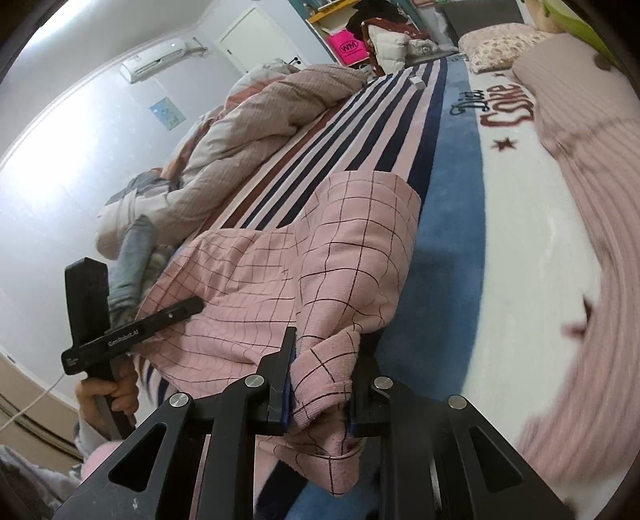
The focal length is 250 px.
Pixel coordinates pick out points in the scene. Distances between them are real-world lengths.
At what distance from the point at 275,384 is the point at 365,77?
3.837 feet

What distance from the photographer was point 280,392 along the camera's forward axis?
0.08 metres

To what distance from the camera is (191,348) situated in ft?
0.68

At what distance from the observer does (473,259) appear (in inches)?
6.42

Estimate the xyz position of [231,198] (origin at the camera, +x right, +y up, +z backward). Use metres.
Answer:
(-0.247, 0.221, -0.687)

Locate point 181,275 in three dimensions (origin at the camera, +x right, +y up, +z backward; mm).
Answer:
(-151, -3, -252)

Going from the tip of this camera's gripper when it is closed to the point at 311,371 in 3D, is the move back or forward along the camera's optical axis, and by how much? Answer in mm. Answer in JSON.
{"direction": "back", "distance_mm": 46}

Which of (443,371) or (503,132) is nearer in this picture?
(443,371)

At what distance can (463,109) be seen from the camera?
1.013 ft

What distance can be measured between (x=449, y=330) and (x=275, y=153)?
32.12 inches

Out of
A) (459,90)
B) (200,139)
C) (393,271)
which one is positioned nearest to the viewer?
(393,271)

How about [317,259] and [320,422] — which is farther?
[317,259]

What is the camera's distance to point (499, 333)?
12.1cm

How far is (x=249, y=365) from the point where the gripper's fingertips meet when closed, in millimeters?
73

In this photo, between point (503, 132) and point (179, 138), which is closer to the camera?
point (503, 132)

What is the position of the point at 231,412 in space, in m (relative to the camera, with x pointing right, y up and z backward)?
(-0.024, -0.041, -0.062)

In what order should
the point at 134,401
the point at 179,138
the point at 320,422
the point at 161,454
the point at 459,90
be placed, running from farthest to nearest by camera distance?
the point at 179,138 > the point at 459,90 > the point at 134,401 > the point at 320,422 > the point at 161,454

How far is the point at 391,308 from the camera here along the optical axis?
0.379 feet

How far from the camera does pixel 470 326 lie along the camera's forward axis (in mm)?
137

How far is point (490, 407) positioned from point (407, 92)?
757 mm

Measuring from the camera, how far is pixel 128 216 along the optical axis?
0.63m

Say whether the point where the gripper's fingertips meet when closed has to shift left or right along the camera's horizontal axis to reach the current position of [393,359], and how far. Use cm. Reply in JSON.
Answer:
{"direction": "right", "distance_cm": 5.3}

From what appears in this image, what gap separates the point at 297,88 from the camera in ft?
2.27

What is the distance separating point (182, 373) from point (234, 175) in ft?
2.18

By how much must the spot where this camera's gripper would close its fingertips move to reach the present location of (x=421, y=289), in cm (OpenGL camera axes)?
(8.2, 2.4, -5.0)

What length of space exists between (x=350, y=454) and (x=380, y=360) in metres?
0.10

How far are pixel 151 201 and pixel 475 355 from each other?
2.753 ft
